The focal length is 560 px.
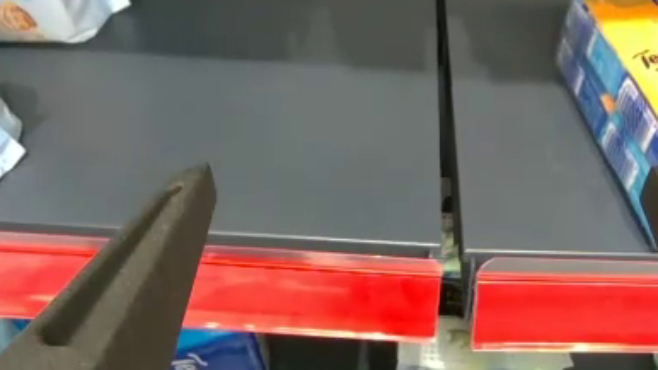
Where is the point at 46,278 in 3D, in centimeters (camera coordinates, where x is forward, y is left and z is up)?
(27.2, 13.0, -4.4)

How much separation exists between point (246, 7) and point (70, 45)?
112 millimetres

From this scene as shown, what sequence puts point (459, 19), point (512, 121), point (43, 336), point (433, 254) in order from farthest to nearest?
point (459, 19)
point (512, 121)
point (433, 254)
point (43, 336)

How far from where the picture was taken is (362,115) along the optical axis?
314mm

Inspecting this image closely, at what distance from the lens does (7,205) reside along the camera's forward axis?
279mm

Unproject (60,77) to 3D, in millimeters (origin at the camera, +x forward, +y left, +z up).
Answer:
(347, 156, 63)

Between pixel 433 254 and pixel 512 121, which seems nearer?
pixel 433 254

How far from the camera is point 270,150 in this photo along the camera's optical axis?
298 mm

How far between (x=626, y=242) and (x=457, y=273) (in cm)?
8.0

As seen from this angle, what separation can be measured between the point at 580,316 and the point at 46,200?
25.9cm

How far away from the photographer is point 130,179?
28.9cm

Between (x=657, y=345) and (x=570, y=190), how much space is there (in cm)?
8.4

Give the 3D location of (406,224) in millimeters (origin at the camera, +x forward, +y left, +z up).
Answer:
(260, -37, -19)

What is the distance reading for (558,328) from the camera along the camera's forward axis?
25.0 centimetres

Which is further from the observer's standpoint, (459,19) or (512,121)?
(459,19)

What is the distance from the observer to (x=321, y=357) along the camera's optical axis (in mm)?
652

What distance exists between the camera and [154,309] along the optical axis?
9.3 cm

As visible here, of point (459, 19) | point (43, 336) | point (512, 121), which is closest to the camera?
point (43, 336)

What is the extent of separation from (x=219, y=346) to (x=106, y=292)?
489 mm

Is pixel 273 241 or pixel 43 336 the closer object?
pixel 43 336

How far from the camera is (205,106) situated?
12.75 inches

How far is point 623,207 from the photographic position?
260 millimetres

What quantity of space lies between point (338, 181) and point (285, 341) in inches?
17.11
